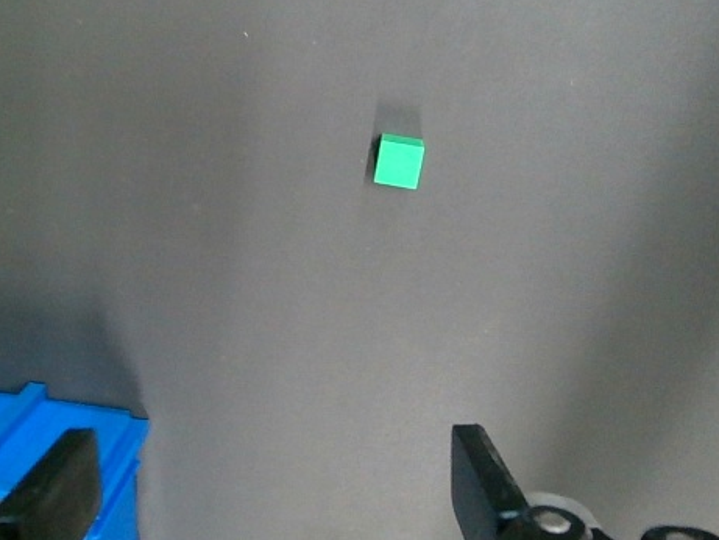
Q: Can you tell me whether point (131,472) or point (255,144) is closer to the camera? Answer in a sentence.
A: It's point (255,144).
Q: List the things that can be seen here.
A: A green cube, part of a blue object, dark gripper parts and a grey surface.
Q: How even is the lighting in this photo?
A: The lighting is uneven, with soft shadows darkening parts of the surface.
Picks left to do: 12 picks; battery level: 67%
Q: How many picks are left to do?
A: 12 picks
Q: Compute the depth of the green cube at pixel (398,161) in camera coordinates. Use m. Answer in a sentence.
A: I'd estimate 0.482 m.
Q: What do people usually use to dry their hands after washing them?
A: A towel
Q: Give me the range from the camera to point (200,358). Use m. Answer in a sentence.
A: The depth is 0.601 m.
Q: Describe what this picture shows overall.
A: A small green cube sits on a plain grey surface, seen from above. Dark gripper parts reach in from the bottom edge, and part of a blue object is visible in the lower left corner. The rest of the surface is mostly empty.
